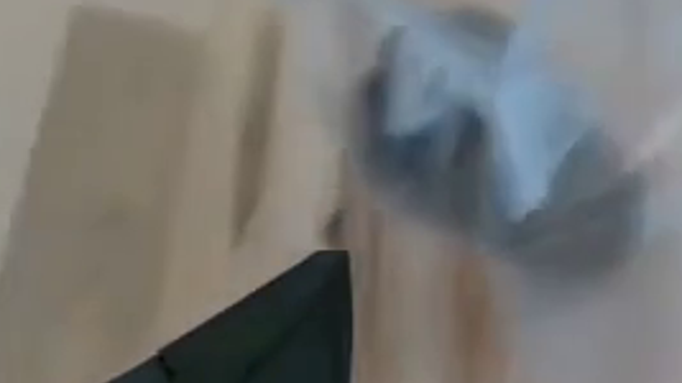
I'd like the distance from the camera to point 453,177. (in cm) 30.1cm from the camera.
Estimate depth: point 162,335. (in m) Close to 0.255m.
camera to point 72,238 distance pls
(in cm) Somewhere near 26.2cm.
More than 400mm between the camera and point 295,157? nope
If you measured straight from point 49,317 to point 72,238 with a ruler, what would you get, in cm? Estimated: 2.4cm.
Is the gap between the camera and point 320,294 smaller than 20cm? yep
